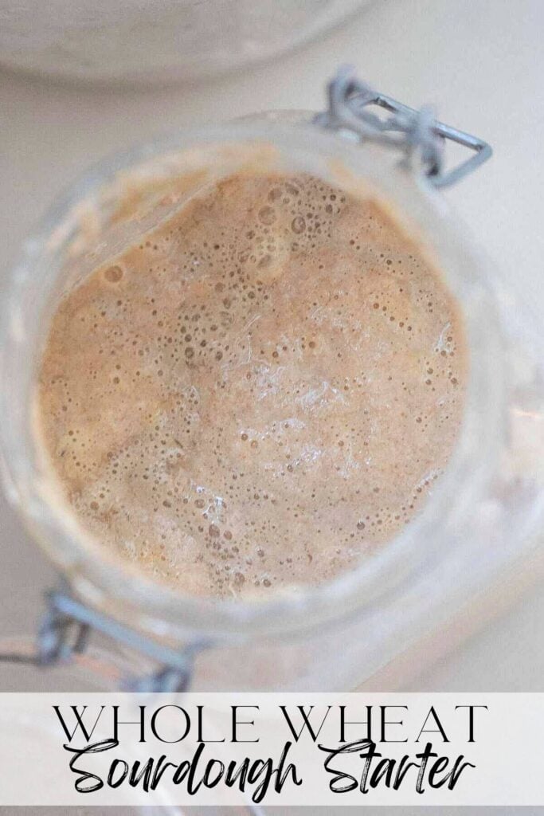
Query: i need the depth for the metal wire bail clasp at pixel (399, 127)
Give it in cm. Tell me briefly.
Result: 31.2 centimeters.
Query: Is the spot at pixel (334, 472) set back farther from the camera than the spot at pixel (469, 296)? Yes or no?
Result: yes
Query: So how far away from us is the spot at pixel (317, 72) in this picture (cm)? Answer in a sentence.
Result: It's roughly 38.5 centimeters from the lens.
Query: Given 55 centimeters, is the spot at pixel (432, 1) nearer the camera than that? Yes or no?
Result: yes
